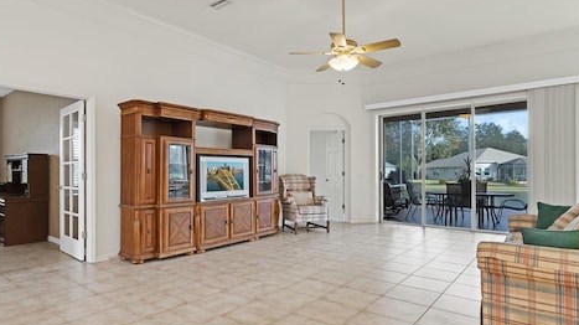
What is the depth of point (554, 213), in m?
3.79
